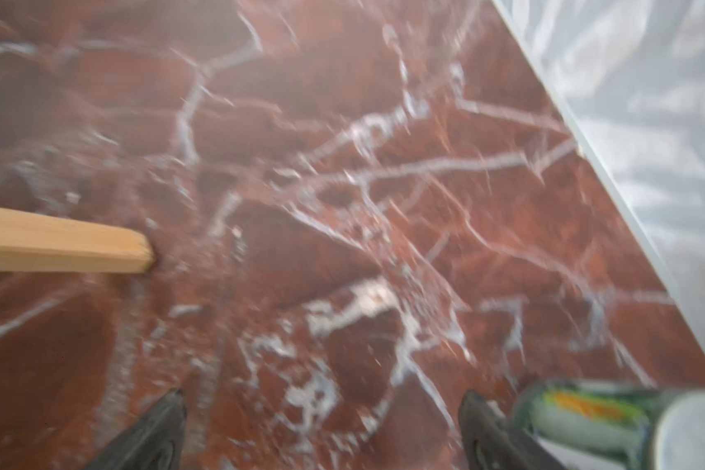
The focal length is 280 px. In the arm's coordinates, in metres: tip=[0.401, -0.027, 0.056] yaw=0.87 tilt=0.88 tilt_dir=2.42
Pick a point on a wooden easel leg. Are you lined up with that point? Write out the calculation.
Wooden easel leg: at (40, 242)
Going straight down, the gripper lands at: (318, 392)
Error right in the image ~ -0.113 m
Error up in the image ~ 0.051 m
Image right, in the arm's axes = (cos(yaw), sin(yaw)) = (cos(0.87), sin(0.87)) = (0.645, 0.764)
Image up, in the arm's axes = (-sin(yaw), cos(yaw)) = (-0.764, 0.645)
Move = error right * image right + error up * image up = -0.113 * (0.645, 0.764) + 0.051 * (-0.764, 0.645) = (-0.112, -0.053) m
Goal = tip + move = (0.401, -0.027) + (-0.112, -0.053) = (0.289, -0.080) m
Length of the move = sqrt((-0.112)**2 + (-0.053)**2) = 0.124 m
Lined up (within 0.02 m)? 0.124 >= 0.02, so no
